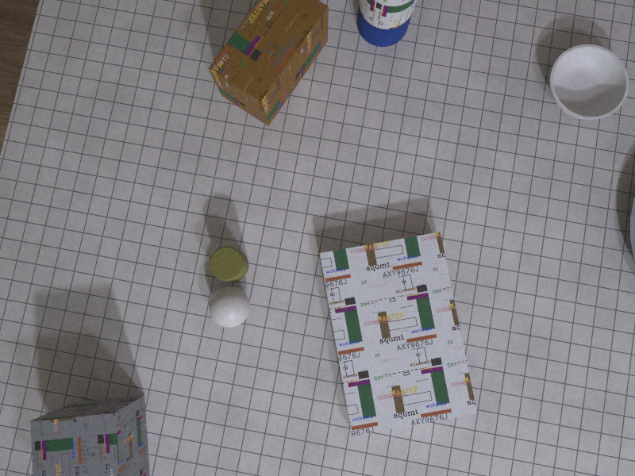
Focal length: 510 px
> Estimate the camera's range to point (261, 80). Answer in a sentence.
Point (261, 80) sits 20.1 inches from the camera.
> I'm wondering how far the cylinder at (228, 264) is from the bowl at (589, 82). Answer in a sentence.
The segment joining the bowl at (589, 82) and the cylinder at (228, 264) has a length of 17.9 inches.
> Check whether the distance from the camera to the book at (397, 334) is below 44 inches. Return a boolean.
true
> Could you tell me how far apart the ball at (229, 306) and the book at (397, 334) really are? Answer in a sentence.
distance from the ball at (229, 306) to the book at (397, 334) is roughly 6.9 inches
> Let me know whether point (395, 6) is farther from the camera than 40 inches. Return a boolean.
false
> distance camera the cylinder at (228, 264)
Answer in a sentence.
The z-distance from the camera to the cylinder at (228, 264) is 20.7 inches.
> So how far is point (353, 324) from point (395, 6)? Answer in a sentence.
In the real scene, point (353, 324) and point (395, 6) are separated by 12.8 inches, point to point.
